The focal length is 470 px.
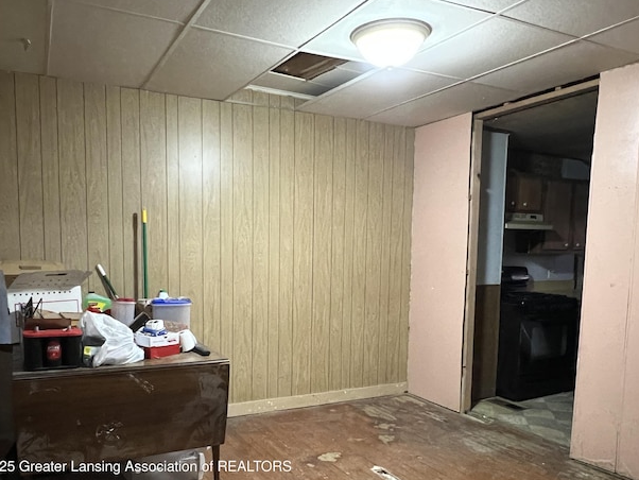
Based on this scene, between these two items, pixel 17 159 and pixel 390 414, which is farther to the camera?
pixel 390 414

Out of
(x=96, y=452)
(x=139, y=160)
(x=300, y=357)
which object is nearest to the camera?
(x=96, y=452)

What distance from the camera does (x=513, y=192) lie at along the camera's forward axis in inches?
174

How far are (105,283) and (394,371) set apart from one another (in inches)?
99.4

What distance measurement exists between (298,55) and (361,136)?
1.17 metres

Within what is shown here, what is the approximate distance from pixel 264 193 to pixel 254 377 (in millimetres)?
1421

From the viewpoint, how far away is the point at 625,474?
8.66 ft

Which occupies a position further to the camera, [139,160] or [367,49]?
[139,160]

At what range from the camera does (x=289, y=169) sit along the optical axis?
12.2 ft

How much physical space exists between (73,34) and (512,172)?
12.3ft

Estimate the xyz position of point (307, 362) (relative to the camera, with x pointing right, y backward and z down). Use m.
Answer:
(-0.10, -3.83, 1.00)

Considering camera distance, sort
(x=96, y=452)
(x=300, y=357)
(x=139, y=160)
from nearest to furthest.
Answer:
(x=96, y=452)
(x=139, y=160)
(x=300, y=357)

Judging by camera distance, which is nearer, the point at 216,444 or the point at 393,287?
the point at 216,444

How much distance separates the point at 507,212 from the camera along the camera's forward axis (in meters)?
4.37

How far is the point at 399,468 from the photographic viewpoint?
9.14 feet

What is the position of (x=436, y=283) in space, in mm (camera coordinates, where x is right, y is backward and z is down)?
(994, -3971, 364)

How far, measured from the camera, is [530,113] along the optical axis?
3.61 metres

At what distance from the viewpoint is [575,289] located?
17.9 ft

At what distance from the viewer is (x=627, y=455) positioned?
263 centimetres

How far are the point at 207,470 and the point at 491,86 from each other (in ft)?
9.61

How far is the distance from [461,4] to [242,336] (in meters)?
2.64

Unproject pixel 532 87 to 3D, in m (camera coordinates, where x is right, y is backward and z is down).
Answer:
(1.39, -3.03, -0.99)

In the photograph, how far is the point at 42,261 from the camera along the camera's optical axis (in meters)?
2.81
